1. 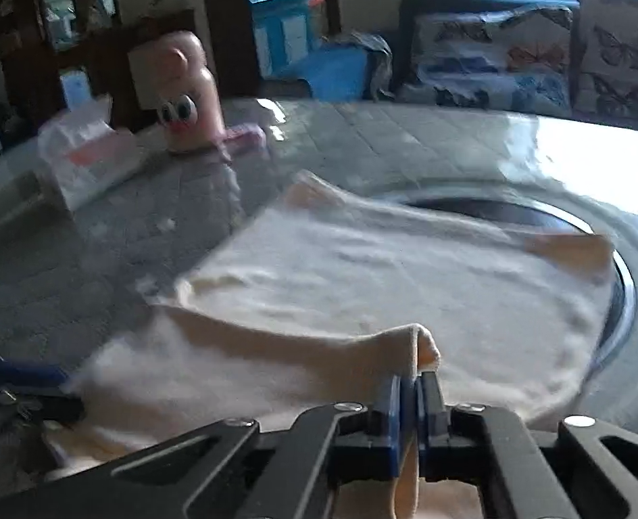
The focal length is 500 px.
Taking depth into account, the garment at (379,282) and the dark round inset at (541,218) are 0.15 meters apart.
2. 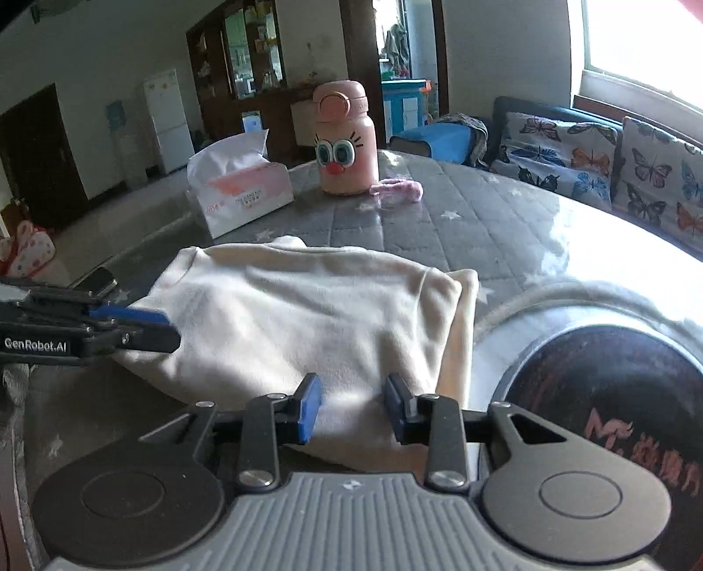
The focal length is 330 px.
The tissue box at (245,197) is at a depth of 0.37 meters.
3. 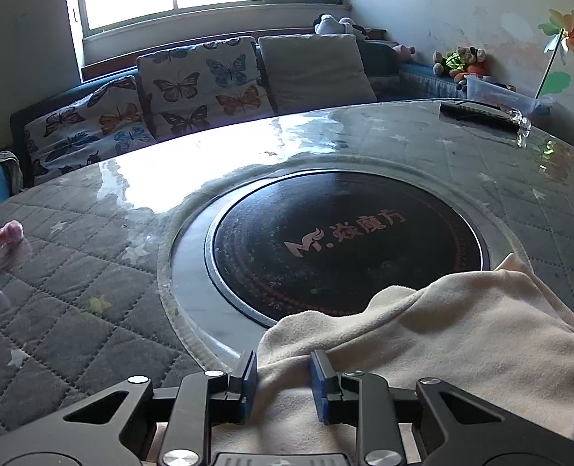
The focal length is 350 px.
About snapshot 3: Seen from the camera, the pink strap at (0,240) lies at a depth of 0.29 meters.
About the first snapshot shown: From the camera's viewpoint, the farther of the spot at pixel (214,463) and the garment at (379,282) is the garment at (379,282).
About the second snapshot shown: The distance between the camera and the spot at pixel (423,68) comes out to 3.19 meters.
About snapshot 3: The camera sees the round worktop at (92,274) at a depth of 0.26 meters.
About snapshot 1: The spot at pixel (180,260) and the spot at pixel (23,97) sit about 4.56 meters from each other.
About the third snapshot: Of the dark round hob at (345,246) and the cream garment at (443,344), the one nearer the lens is the cream garment.
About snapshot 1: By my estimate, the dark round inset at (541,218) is 0.39 meters from the camera.
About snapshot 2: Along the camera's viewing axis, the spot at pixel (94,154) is 3.01 meters out.
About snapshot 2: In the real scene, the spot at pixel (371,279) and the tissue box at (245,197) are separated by 0.22 meters, point to point.
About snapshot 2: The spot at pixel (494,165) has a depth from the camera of 1.32 meters.
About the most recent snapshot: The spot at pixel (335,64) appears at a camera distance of 1.80 meters.
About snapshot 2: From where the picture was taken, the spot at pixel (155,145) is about 3.39 meters away.
